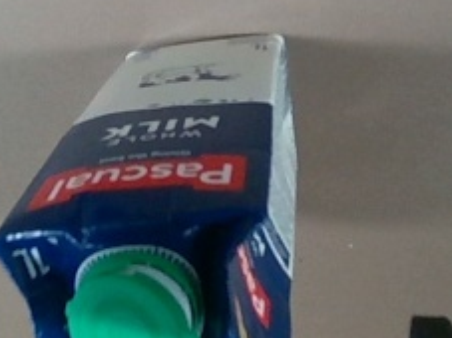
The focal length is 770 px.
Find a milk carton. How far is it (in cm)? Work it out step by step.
Location: (168, 267)
Endpoints: (16, 282), (292, 257)
Size in pixels = √((292 - 16)² + (282 - 257)²) = 277 px
True size ≈ 7.1 cm
Distance = focal length · true size / size in pixels = 770 · 7.1 / 277 = 19.7 cm
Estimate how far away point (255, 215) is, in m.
0.188
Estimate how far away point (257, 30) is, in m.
0.367
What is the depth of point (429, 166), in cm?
38.0
